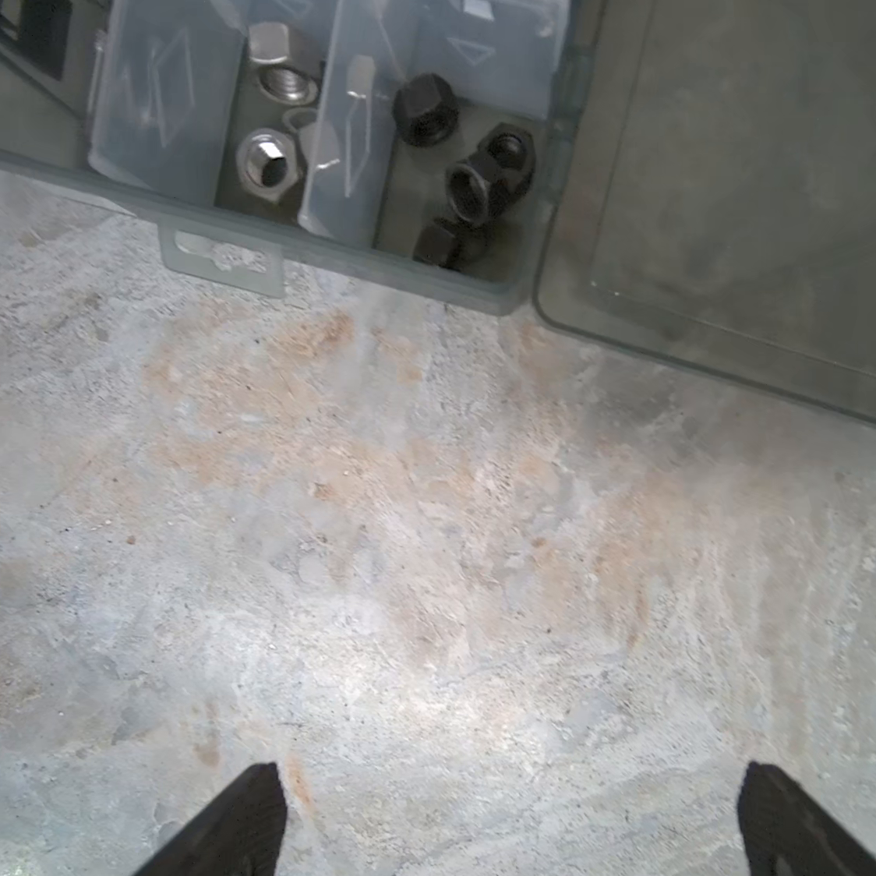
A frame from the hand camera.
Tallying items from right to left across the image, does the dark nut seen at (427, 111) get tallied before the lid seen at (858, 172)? No.
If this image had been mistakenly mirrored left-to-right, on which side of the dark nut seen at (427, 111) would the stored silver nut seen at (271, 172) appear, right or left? Right.
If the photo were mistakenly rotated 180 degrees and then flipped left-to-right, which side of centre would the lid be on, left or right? Right.
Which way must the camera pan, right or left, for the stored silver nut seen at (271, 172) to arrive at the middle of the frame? Left.
